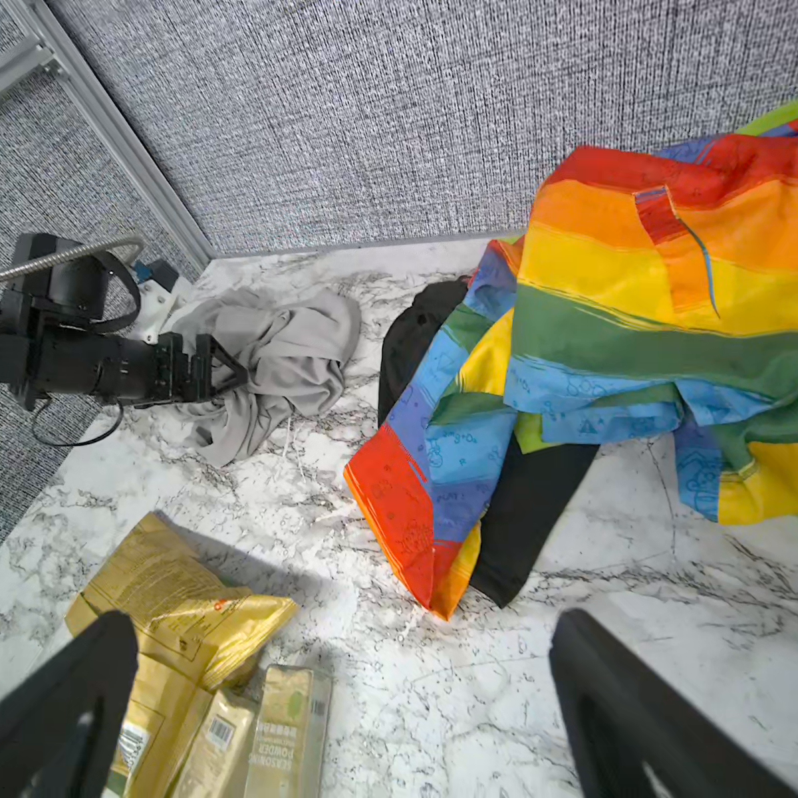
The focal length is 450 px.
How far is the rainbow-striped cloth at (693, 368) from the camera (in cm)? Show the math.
Physical size ≈ 28.6 cm
Opposite edges: (629, 153), (740, 523)
Size in the image = √((740 − 629)² + (523 − 153)²) = 386 px
Distance from the camera = focal length × physical size / size in the image = 450 × 28.6 / 386 = 33.3 cm
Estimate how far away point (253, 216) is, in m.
0.837
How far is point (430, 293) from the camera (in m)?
0.465
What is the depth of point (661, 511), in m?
0.338
